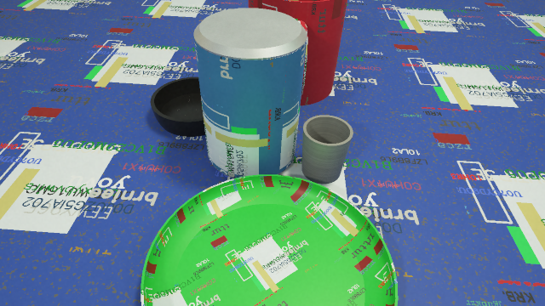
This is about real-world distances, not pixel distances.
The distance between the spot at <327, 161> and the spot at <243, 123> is 7 cm.
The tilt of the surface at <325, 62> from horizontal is 89°.
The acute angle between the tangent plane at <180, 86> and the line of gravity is 7°.
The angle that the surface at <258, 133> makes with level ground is 90°.
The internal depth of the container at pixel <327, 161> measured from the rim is 4 cm.
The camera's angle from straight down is 48°.
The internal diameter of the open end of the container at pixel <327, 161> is 3 cm.
